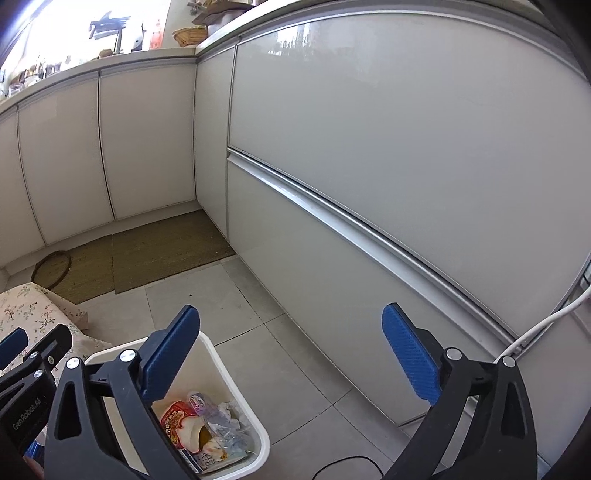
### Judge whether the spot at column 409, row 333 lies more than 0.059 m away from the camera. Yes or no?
yes

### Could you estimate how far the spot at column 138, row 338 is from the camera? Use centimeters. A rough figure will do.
~49 cm

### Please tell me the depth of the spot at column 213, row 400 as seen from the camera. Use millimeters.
~372 mm

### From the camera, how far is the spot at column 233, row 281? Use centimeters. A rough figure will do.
~74 cm

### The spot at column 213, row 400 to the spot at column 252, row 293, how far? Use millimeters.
~377 mm

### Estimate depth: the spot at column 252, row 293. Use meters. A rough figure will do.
~0.71 m

